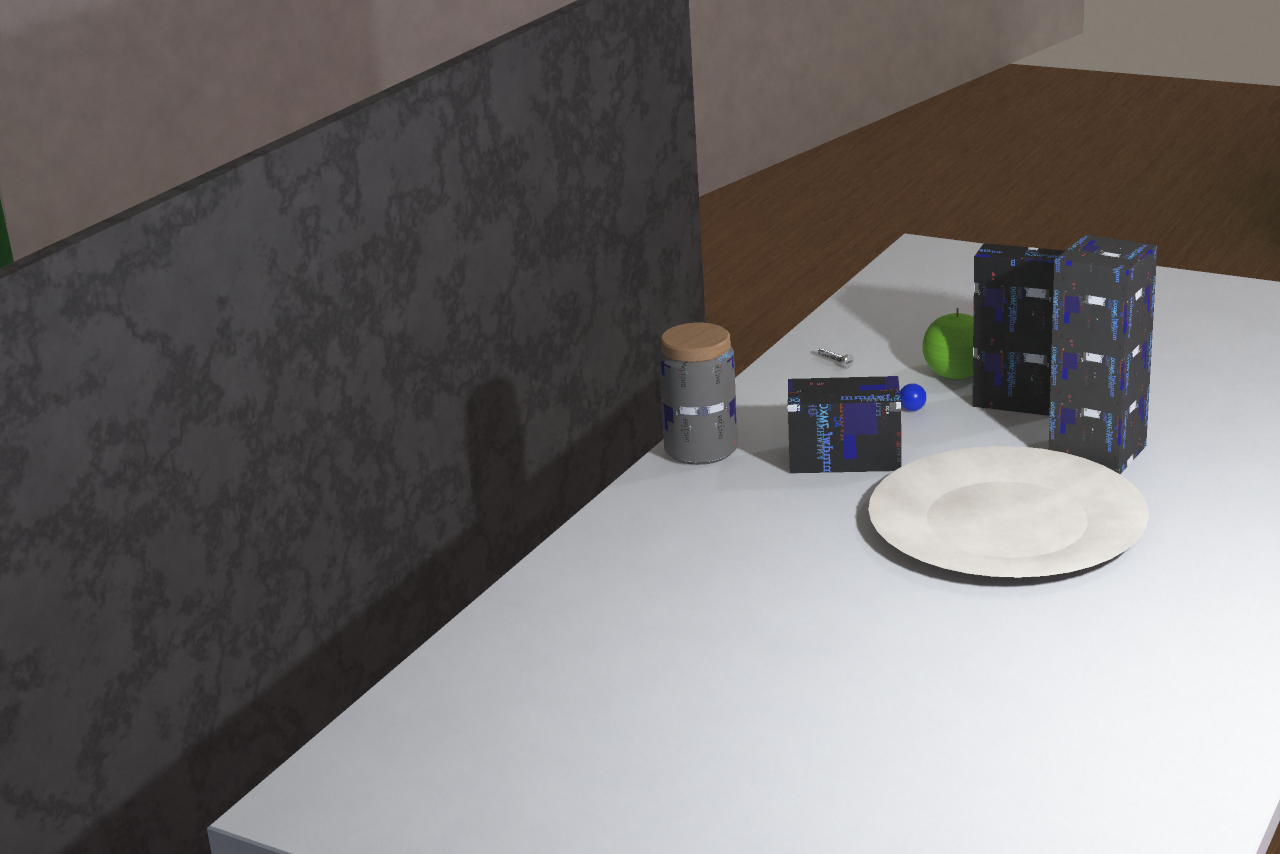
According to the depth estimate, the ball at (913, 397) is 2.11 m from the camera.
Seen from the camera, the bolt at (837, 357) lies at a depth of 2.24 m.
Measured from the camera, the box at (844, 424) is 1.99 m away.
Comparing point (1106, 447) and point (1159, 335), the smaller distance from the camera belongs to point (1106, 447).
